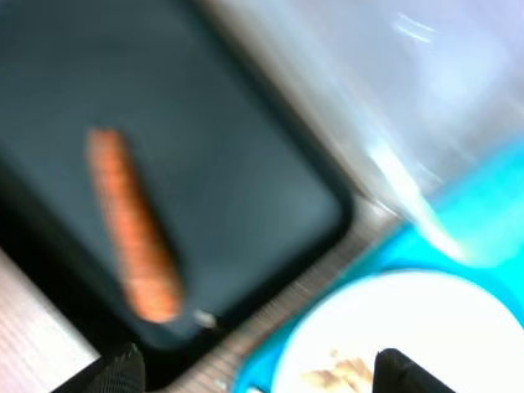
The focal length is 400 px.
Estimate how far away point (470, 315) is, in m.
0.28
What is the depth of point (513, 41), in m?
0.26
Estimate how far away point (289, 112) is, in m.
0.27
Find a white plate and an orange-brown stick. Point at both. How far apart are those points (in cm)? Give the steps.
White plate: pixel (423, 313), depth ≈ 28.2 cm
Orange-brown stick: pixel (150, 277), depth ≈ 26.6 cm
Gap in the image plane ≈ 18.9 cm
Depth gap = 28.2 - 26.6 = 1.6 cm
Total distance = √(gap in the image plane² + depth gap²) = √(18.9² + 1.6²) = 19.0 cm
